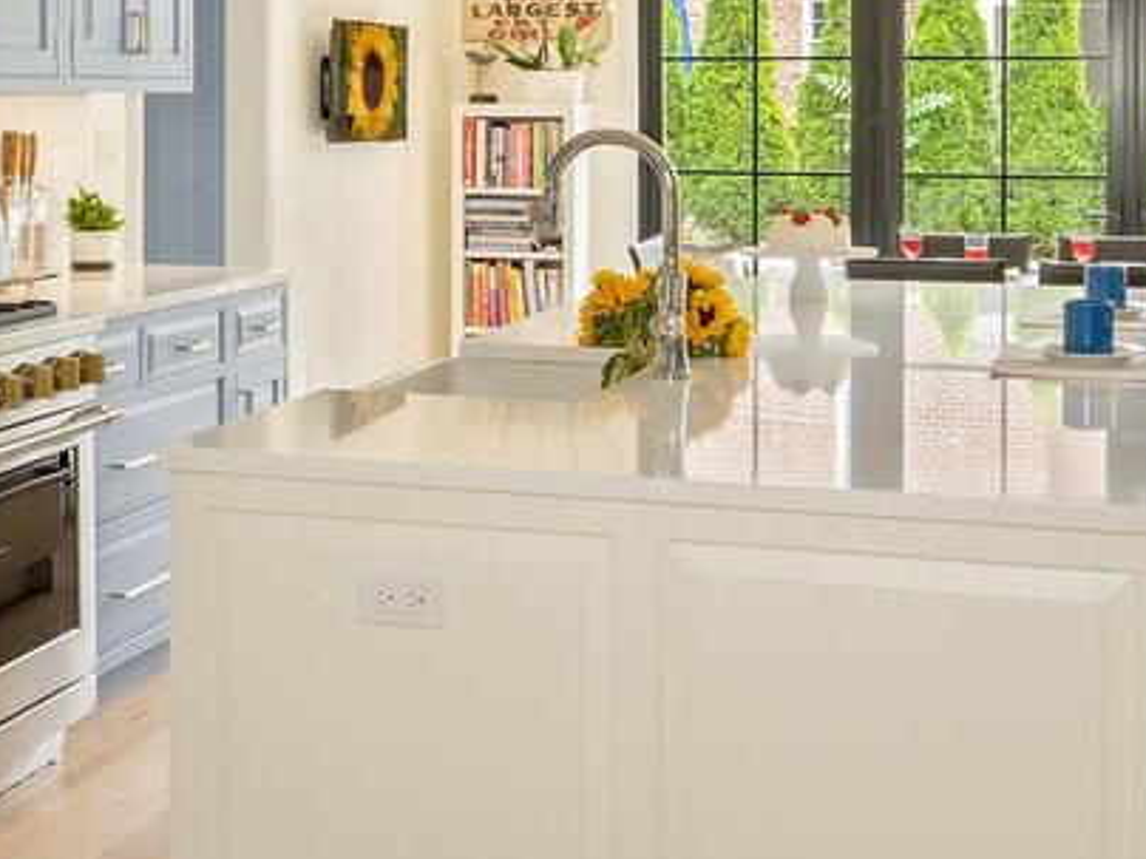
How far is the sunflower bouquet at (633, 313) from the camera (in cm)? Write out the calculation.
Edges: (576, 338), (740, 305)
True size ≈ 27.7 cm
Size in pixels = √((740 − 576)² + (338 − 305)²) = 167 px
Focal length ≈ 2170 px
Depth = focal length × true size ÷ size in pixels = 2170 × 27.7 ÷ 167 = 359.9 cm
